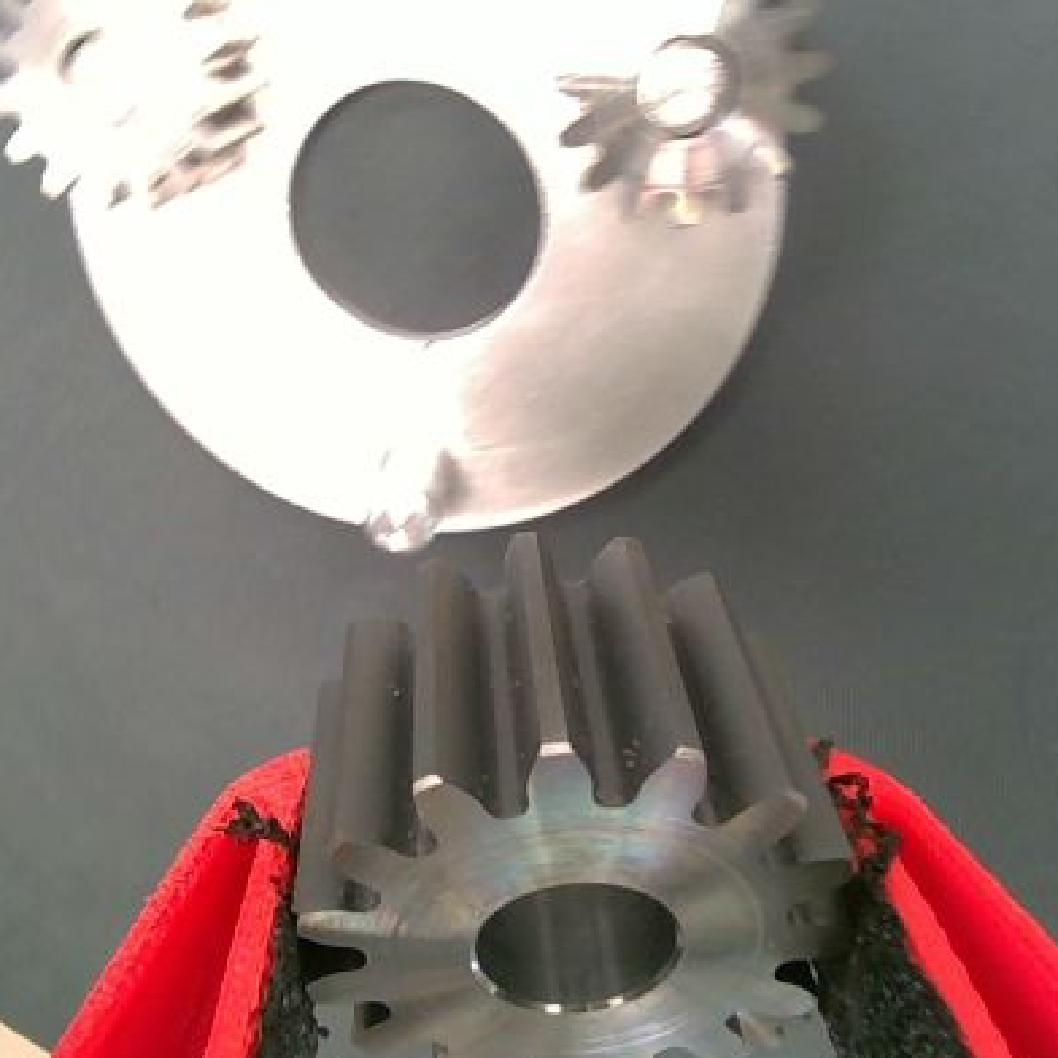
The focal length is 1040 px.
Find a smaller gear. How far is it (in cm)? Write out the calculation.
Position in the image: (560, 813)
Edges: (309, 793), (828, 836)
Apparent span = √((828 - 309)² + (836 - 793)²) = 521 px
True span ≈ 3.9 cm
Distance = focal length · true span / apparent span = 1040 · 3.9 / 521 = 7.8 cm
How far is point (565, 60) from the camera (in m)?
0.180
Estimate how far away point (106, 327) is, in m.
0.222
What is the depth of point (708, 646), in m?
0.084
